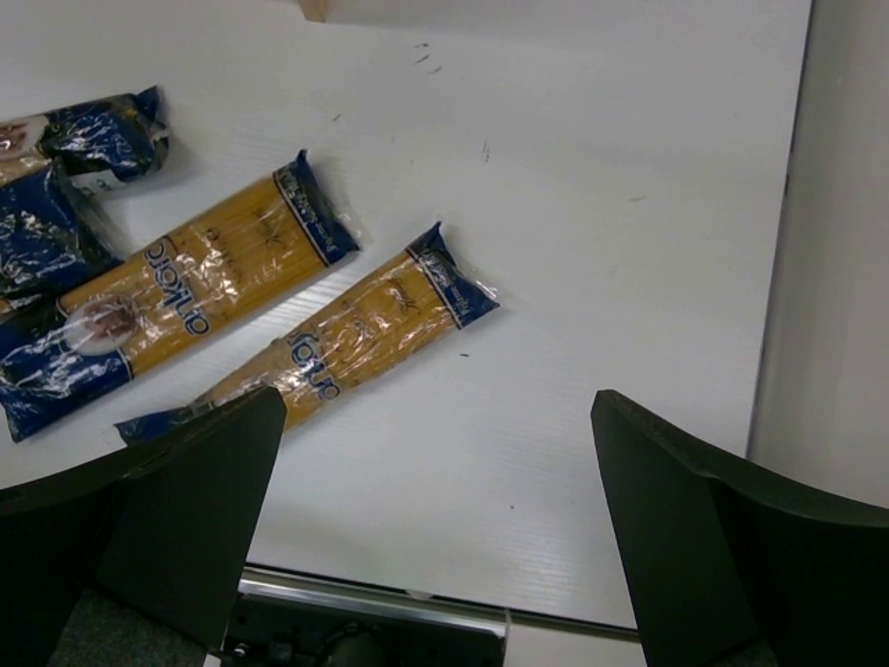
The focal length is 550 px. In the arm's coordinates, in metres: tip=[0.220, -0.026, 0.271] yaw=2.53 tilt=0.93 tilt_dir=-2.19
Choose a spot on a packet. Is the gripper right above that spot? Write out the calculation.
Packet: pixel (70, 350)
Where the gripper would land: (448, 376)
Error right in the picture ≈ -0.272 m
Error up in the picture ≈ 0.017 m
Picture right, in the arm's axes = (cos(yaw), sin(yaw)) = (cos(2.53), sin(2.53)) = (-0.819, 0.574)
Picture up, in the arm's axes = (-sin(yaw), cos(yaw)) = (-0.574, -0.819)
Move = error right × picture right + error up × picture up = -0.272 × (-0.819, 0.574) + 0.017 × (-0.574, -0.819) = (0.213, -0.170) m
Target = tip + move = (0.220, -0.026) + (0.213, -0.170) = (0.433, -0.196) m
Length of the move = √(0.213² + (-0.170)²) = 0.273 m
Lined up (within 0.02 m)? 0.273 ≥ 0.02, so no
